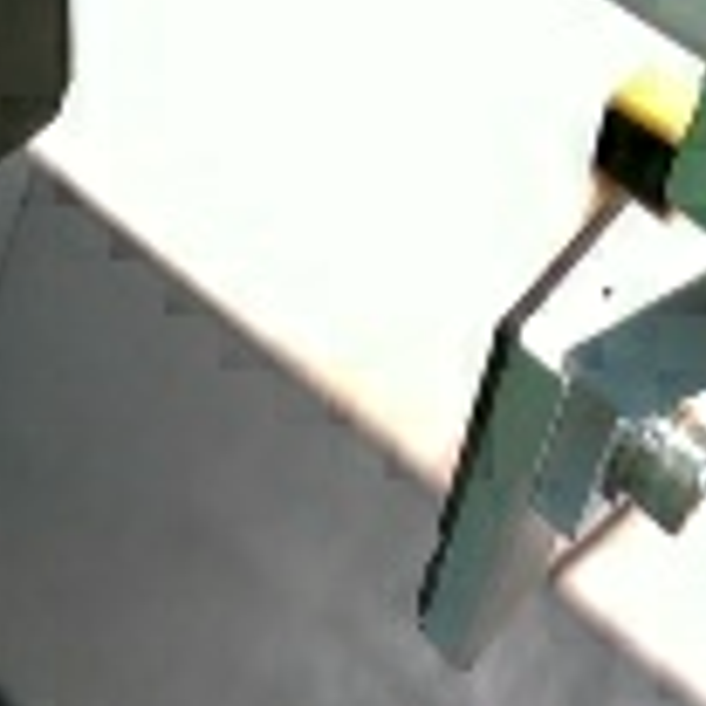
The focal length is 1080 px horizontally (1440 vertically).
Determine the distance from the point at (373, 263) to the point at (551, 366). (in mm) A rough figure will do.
555
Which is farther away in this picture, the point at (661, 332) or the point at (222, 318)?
point at (222, 318)
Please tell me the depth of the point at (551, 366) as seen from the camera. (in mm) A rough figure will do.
110
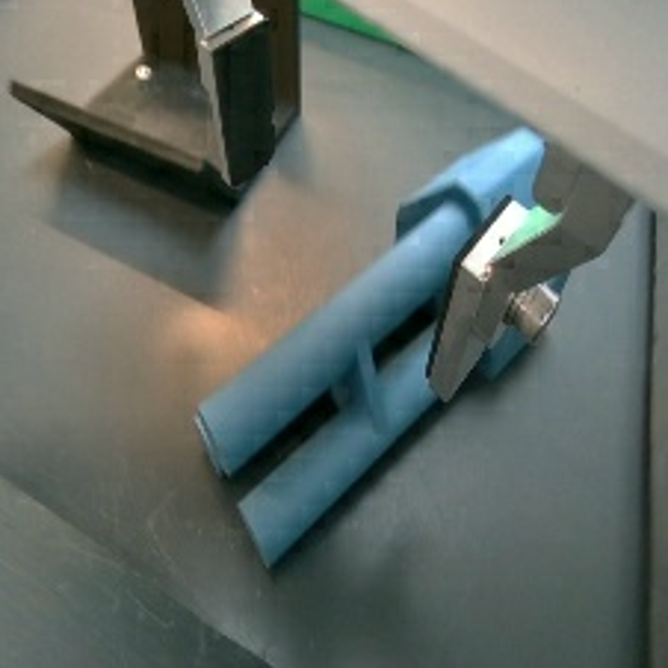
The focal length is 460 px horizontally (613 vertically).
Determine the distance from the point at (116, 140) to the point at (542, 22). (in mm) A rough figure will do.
211
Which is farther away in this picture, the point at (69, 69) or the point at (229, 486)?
point at (69, 69)
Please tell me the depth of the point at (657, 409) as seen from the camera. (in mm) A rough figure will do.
187
